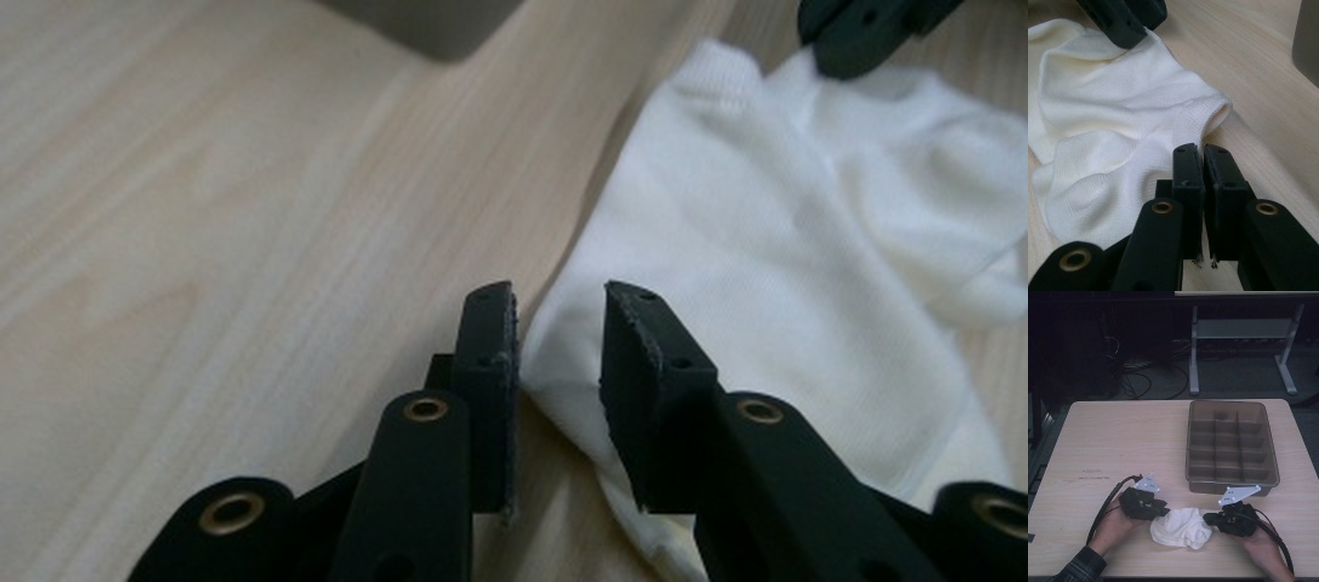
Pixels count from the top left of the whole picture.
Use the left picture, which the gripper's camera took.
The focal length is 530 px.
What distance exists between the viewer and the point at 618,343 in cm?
8.7

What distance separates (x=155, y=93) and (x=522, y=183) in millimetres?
99

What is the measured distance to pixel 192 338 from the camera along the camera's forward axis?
114mm

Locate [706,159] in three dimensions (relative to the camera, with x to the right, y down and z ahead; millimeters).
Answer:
(44, -30, 120)

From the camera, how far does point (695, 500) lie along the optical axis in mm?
75

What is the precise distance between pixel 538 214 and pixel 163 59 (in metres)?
0.111

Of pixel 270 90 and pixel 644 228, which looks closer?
pixel 644 228

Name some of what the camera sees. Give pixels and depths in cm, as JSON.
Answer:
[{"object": "sock", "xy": [786, 243], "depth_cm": 10.9}]

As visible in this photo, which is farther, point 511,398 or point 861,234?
point 861,234

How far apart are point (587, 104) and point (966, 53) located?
0.140 metres

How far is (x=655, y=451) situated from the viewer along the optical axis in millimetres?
74

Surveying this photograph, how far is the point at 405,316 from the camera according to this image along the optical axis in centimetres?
12.2

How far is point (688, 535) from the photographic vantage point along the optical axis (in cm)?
8.8

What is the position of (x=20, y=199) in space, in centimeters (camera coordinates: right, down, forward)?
(-11.5, -2.1, 12.2)

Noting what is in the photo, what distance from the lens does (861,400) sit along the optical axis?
99mm

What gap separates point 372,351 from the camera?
118mm

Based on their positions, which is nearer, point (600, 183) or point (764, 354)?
point (764, 354)

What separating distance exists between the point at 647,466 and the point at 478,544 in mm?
48
